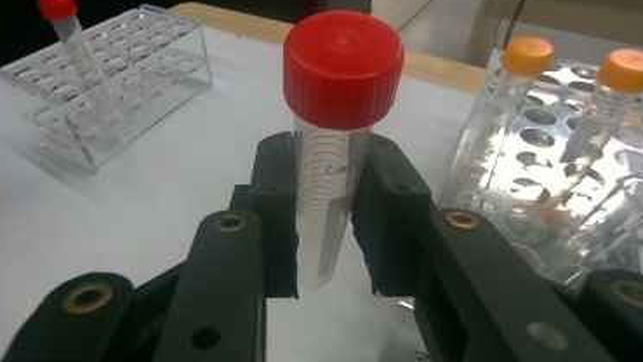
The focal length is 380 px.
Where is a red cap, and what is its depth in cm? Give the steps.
Position in the image: (58, 7)
Edge pixels: (43, 10), (74, 0)
Apparent size = sqrt((74 - 43)^2 + (10 - 0)^2) = 33 px
Actual size ≈ 2.1 cm
Distance = focal length * actual size / apparent size = 380 * 2.1 / 33 = 24.2 cm
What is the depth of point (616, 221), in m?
0.171
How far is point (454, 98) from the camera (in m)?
0.375
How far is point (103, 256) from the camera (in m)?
0.254
